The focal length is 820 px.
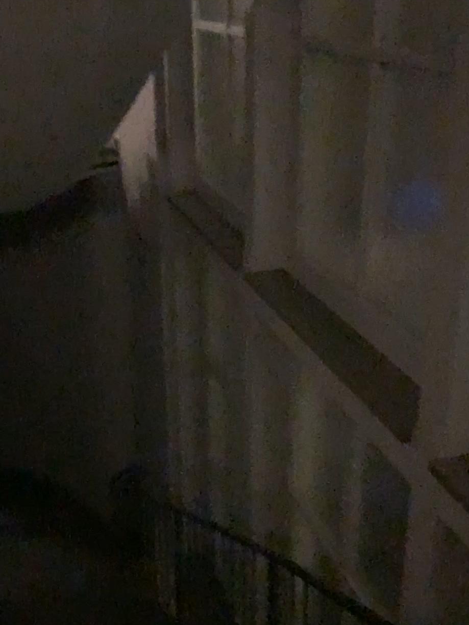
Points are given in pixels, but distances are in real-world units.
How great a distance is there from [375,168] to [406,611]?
146cm

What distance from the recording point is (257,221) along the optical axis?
3647mm

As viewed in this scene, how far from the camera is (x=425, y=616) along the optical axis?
98.3 inches

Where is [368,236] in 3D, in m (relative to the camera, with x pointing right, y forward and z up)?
(0.48, 2.96, 0.27)

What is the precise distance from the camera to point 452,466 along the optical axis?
229 cm

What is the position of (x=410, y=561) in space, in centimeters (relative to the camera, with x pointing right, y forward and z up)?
(52, 245, -75)

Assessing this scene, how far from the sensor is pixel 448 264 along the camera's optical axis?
215 centimetres

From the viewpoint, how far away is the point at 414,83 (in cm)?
229

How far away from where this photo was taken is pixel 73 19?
9.47ft

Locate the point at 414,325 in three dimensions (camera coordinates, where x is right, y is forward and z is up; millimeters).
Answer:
(559, 2569, -39)

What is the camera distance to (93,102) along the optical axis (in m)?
3.89

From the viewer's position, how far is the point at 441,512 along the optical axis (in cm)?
230

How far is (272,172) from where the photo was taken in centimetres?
355
